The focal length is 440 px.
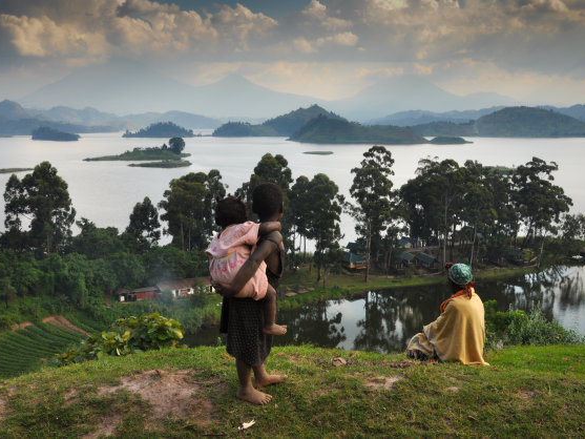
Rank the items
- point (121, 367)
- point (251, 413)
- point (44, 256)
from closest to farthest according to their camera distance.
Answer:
1. point (251, 413)
2. point (121, 367)
3. point (44, 256)

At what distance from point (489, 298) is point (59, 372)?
921 inches

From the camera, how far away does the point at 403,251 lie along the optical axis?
3000cm

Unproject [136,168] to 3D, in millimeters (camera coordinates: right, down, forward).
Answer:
(-26567, -8663, 75659)

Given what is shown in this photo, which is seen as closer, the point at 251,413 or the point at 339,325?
the point at 251,413

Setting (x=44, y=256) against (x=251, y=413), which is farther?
(x=44, y=256)

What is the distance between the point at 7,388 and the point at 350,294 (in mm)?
21788

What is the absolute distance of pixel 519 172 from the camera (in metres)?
28.5

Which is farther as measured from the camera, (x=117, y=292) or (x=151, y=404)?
(x=117, y=292)

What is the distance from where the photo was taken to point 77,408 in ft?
12.2

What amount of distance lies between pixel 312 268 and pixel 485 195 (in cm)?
1191

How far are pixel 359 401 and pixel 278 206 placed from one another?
68.4 inches

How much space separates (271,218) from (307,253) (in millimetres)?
29368

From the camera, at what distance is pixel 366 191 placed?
25.5 meters

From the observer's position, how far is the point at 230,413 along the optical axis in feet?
11.6

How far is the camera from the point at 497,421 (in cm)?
331

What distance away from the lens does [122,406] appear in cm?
372

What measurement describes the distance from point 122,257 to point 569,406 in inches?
949

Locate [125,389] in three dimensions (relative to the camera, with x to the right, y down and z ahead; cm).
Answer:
(-150, 153, 401)

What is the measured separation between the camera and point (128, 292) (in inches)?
929

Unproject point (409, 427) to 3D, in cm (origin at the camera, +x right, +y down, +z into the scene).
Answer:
(88, 157, 328)

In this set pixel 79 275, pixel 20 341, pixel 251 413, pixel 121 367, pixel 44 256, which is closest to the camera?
pixel 251 413

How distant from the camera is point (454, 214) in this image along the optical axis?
2867cm
